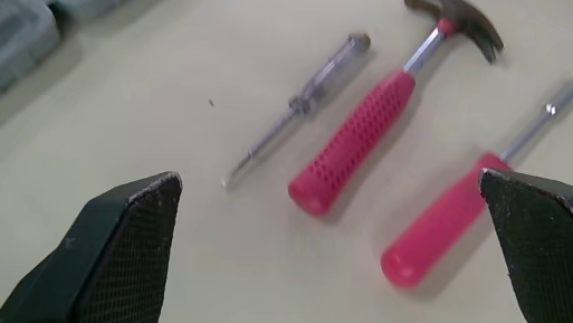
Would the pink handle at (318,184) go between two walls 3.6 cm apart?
Yes.
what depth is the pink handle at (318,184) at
The camera is separated from the pink handle at (318,184) by 213 mm.
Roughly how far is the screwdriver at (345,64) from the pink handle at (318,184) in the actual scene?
Taking depth into account, the screwdriver at (345,64) and the pink handle at (318,184) are 85 mm apart.
